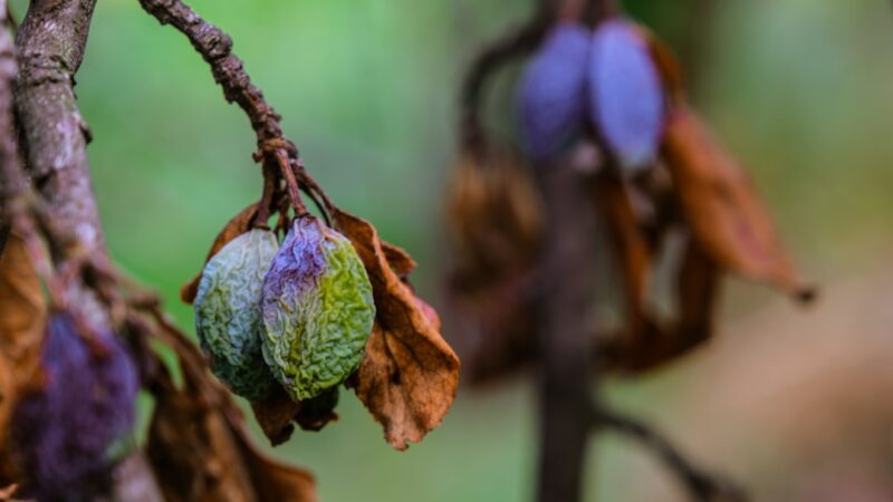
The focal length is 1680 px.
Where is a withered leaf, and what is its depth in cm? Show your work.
Pixel: (400, 349)
Endpoints: (364, 220), (422, 436)
Span in the image = sqrt((422 - 364)^2 + (436 - 220)^2) = 224 px
Physical span ≈ 4.5 cm
Depth = focal length * physical span / span in the image = 1680 * 4.5 / 224 = 33.8 cm
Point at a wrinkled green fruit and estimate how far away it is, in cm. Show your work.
Pixel: (315, 310)
Endpoints: (310, 397), (319, 223)
Span in the image = sqrt((319 - 310)^2 + (397 - 223)^2) = 174 px
Physical span ≈ 3.4 cm
Depth = focal length * physical span / span in the image = 1680 * 3.4 / 174 = 32.8 cm
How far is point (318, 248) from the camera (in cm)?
32.3
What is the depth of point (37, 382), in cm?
32.8
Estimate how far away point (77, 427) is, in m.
0.33
